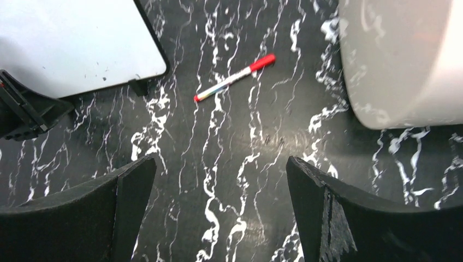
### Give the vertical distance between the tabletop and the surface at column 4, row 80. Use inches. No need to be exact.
5

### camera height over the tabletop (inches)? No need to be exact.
14

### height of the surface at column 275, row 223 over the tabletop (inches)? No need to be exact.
0

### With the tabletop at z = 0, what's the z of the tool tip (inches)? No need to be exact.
8

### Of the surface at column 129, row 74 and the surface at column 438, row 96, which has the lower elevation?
surface at column 129, row 74

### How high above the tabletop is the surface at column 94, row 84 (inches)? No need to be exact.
2

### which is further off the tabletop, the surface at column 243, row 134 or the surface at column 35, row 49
surface at column 35, row 49

